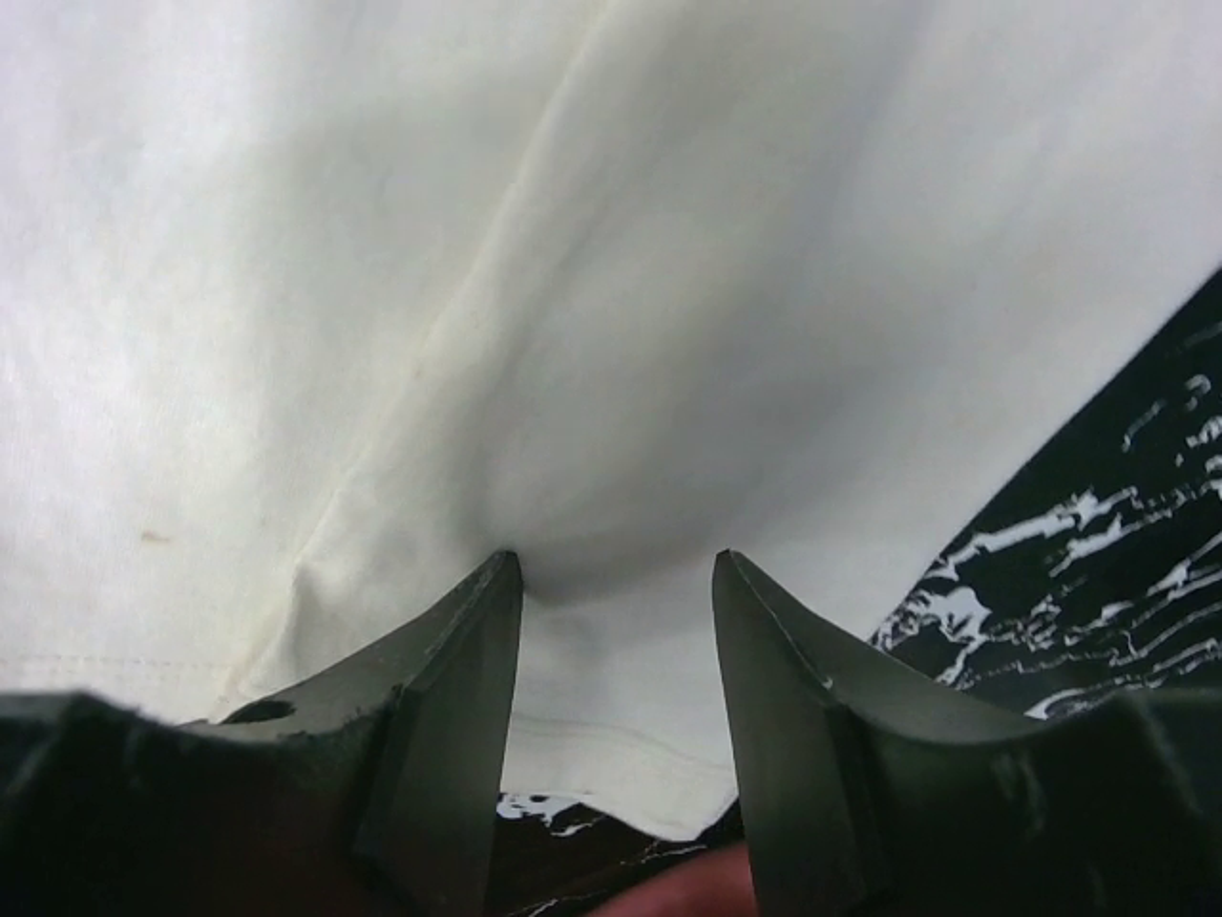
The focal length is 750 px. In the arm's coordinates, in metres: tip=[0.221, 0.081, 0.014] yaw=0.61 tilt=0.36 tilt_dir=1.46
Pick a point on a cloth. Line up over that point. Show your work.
Cloth: at (388, 291)
Going straight down, the gripper lands at: (603, 546)
Error right in the image ≈ -0.032 m
Error up in the image ≈ 0.057 m
Image right, in the arm's axes = (cos(yaw), sin(yaw)) = (cos(0.61), sin(0.61)) = (0.820, 0.573)
Image up, in the arm's axes = (-sin(yaw), cos(yaw)) = (-0.573, 0.820)
Move = error right · image right + error up · image up = -0.032 · (0.820, 0.573) + 0.057 · (-0.573, 0.820) = (-0.059, 0.028) m
Goal = tip + move = (0.221, 0.081) + (-0.059, 0.028) = (0.162, 0.109) m
Distance to move = √((-0.059)² + 0.028²) = 0.065 m
Lined up before moving (within 0.02 m)? 0.065 ≥ 0.02, so no
